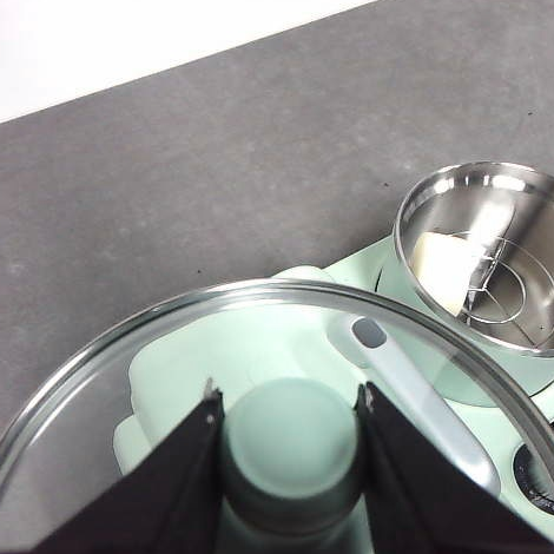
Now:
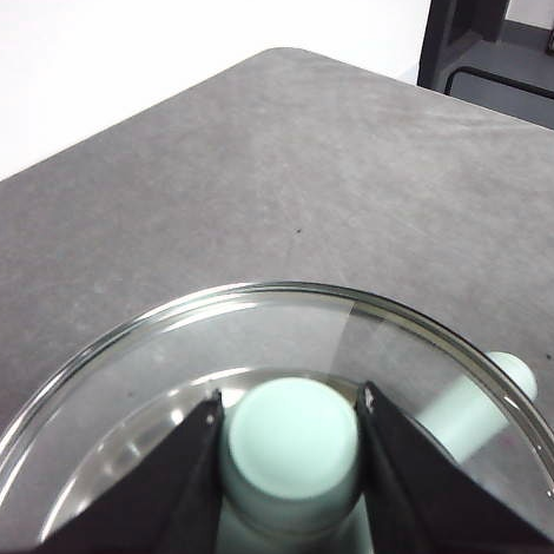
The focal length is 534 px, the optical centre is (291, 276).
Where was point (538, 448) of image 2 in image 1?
moved
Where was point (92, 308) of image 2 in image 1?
[368, 128]
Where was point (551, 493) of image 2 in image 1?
moved
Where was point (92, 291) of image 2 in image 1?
[369, 117]
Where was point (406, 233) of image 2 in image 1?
out of view
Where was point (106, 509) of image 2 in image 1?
on the gripper
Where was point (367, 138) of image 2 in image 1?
out of view
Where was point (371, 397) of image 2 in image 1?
on the gripper
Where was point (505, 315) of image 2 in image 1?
out of view
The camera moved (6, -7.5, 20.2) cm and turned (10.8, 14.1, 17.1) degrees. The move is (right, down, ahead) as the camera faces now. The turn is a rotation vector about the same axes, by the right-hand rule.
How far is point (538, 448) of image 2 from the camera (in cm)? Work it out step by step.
Match in image 1: it moved, so can't triangulate
Depth ≈ 15.5 cm
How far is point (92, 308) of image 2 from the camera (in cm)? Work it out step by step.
Match in image 1: (368, 128)
Lens distortion: small
With the camera's turn undone = (368, 128) rotated by (-10.8, -14.1, -17.1) degrees = (206, 235)
Disparity in x = 206 - 92 = 114 px
Pixels from centre = 206 - 291 = -85 px
Depth = (focal length × move right - pixels from centre × move ahead) / disparity = (534 × 6 - (-85) × 20.2) / 114 = (3204 - (-1717)) / 114 = 4921 / 114 = 43.2 cm
